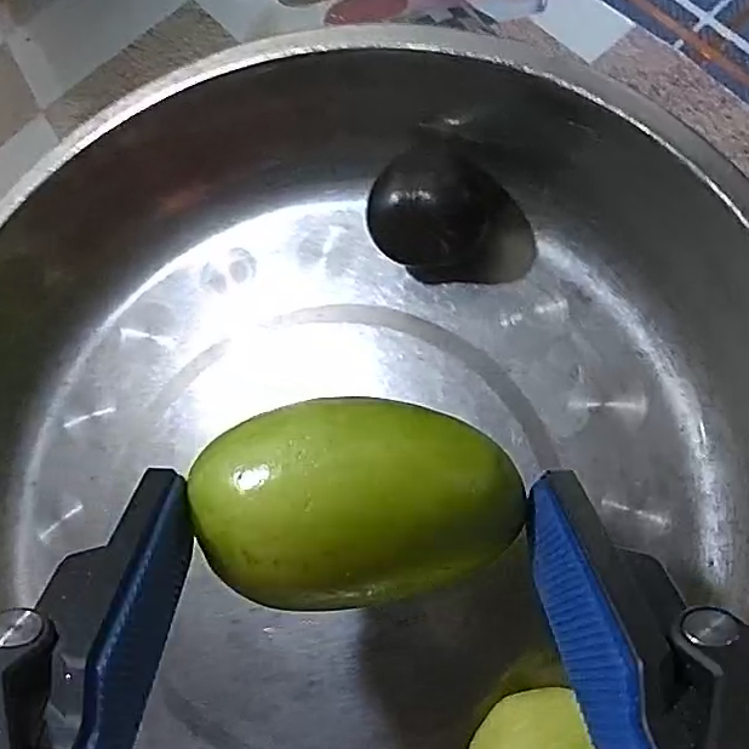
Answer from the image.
Prompt: longest dimension the smooth oval green fruit at <326, 503>
A. 5.2 centimetres
B. 21.0 centimetres
C. 42.1 centimetres
D. 10.4 centimetres
Response: A

Prompt: What's the smooth oval green fruit at <326, 503>'s width?
A. 1.5 centimetres
B. 3.3 centimetres
C. 2.2 centimetres
D. 1.0 centimetres
Response: B

Prompt: Camera-to-smooth oval green fruit at <326, 503> range?
A. 22.7 centimetres
B. 10.5 centimetres
C. 15.4 centimetres
Response: B

